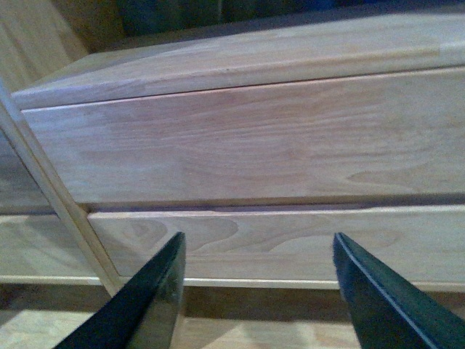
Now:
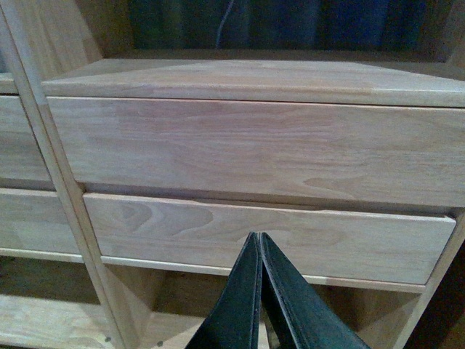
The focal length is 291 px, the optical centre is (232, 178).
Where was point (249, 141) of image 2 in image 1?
[274, 136]
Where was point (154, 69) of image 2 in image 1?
[146, 59]
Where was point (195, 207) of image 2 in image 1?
[215, 218]
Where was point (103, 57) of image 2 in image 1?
[89, 52]
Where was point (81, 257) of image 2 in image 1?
[99, 279]
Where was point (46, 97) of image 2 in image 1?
[21, 111]
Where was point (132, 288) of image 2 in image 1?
hidden
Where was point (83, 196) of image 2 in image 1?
[88, 217]
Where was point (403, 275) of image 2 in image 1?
out of view
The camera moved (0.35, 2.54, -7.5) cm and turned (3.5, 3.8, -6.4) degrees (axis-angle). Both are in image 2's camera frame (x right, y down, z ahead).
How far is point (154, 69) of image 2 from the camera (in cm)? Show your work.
Match in image 1: (146, 59)
Lens distortion: small
Without the rotation = (146, 59) rotated by (-3.5, -3.8, 6.4) degrees = (140, 67)
Shift in x = 140 - 154 = -14 px
Pixels from centre = 140 - 232 = -92 px
Depth = (focal length × move right - pixels from centre × move ahead) / shift = (291 × 0.35 - (-92) × (-7.5)) / (-14) = (101.85 - 690) / (-14) = -588.15 / (-14) = 42.0 cm
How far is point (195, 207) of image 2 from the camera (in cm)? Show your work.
Match in image 1: (215, 218)
Lens distortion: small
Without the rotation = (215, 218) rotated by (-3.5, -3.8, 6.4) degrees = (190, 233)
Shift in y = 233 - 207 = 26 px
Pixels from centre = 233 - 178 = 55 px
Depth = (focal length × move down - pixels from centre × move ahead) / shift = (291 × 2.54 - 55 × (-7.5)) / 26 = (739.14 - (-412.5)) / 26 = 1151.64 / 26 = 44.3 cm
